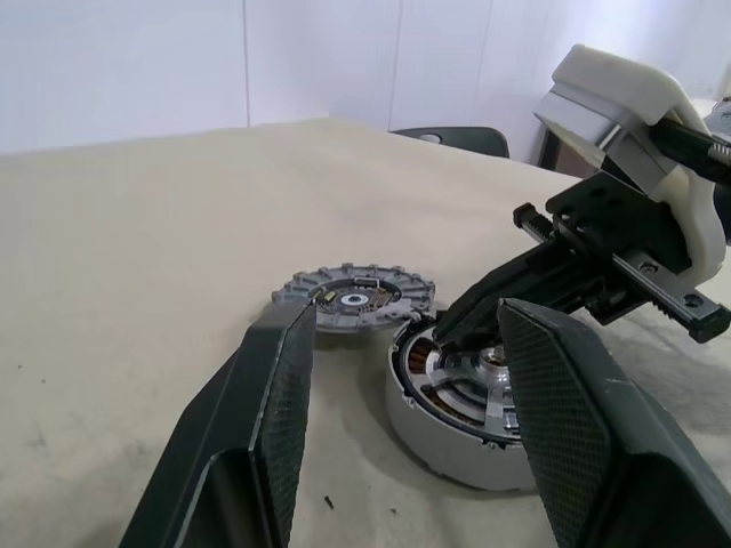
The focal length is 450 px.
What distance separates pixel (x=715, y=330) from the camera in centimetres?
Answer: 15.3 centimetres.
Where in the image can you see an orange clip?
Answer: The camera can't see the orange clip from here.
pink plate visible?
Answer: Nope.
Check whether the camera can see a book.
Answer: Nope.
